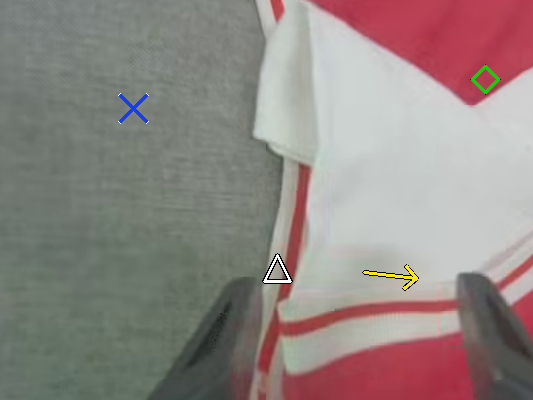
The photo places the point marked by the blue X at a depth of 15.8 centimeters.
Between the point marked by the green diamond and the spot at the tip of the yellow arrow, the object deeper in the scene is the point marked by the green diamond.
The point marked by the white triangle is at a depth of 15.0 centimeters.
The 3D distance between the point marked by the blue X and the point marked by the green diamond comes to 12.2 centimeters.
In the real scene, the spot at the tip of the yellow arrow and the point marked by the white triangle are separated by 4.0 centimeters, point to point.
